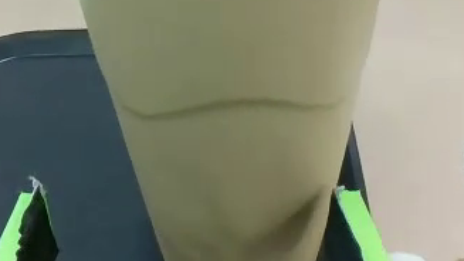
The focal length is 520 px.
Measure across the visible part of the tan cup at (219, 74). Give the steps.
Actual size: about 6.8 cm
Opposite edges: (115, 106), (372, 29)
Size in the image = sqrt((372 - 115)^2 + (106 - 29)^2) = 268 px
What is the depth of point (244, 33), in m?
0.103
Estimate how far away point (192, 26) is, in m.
0.104
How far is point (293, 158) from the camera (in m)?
0.130
